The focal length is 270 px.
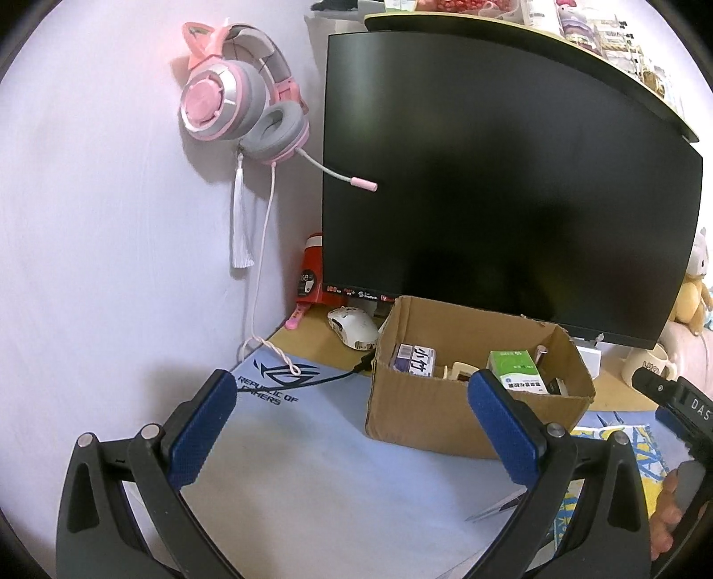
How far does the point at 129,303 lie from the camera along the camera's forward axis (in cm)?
21.5

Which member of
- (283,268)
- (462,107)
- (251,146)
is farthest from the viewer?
(283,268)

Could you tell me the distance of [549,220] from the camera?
259 mm

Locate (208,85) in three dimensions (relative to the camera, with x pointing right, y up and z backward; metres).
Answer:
(-0.139, 0.199, -0.182)

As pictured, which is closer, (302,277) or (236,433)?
(236,433)

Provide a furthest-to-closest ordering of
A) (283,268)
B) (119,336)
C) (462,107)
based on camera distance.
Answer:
(283,268) → (462,107) → (119,336)

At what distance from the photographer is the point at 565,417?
17.6cm

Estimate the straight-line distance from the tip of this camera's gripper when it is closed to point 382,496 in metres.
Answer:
0.169

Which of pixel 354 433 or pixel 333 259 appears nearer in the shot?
pixel 354 433

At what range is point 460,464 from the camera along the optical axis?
22.9 cm

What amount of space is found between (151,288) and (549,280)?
1.563 ft

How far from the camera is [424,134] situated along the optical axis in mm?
264

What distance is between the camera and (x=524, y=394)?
0.597 feet

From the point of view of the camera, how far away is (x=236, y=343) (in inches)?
15.64

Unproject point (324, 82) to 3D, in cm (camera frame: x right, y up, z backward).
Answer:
(-6.0, 44.9, -46.0)

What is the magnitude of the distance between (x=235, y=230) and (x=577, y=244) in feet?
1.460

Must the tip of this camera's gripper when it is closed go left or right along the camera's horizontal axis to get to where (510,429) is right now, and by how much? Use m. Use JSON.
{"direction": "right", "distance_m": 0.049}

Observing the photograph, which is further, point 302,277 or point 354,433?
point 302,277

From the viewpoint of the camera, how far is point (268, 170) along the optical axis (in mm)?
397

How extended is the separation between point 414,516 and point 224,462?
0.616 ft

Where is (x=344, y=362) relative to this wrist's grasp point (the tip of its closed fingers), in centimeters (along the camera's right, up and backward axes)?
(-1.2, -6.7, -26.1)

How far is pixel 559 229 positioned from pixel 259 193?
1.405ft

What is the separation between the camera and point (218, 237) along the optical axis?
0.331 meters

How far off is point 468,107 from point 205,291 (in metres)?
0.390

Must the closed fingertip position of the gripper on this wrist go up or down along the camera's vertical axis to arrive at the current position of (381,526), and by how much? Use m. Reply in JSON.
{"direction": "down", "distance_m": 0.164}

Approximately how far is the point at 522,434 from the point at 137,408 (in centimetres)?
35.1

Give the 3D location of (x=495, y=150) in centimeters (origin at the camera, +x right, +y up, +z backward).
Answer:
(16.0, 15.8, -24.7)
